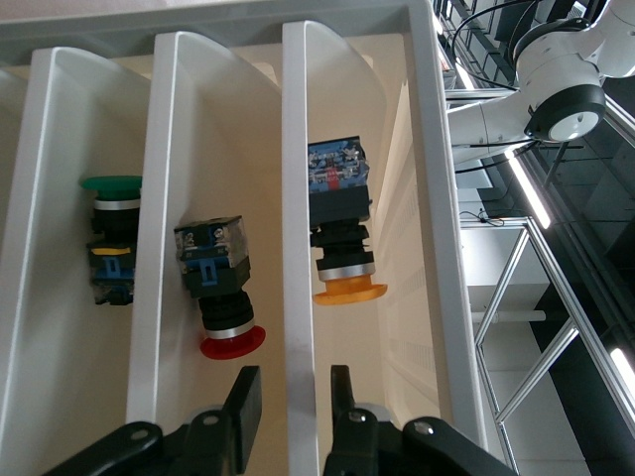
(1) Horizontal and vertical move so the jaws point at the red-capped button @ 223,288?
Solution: Needs 4.1 cm to the left and 3.5 cm up to point at the red-capped button @ 223,288.
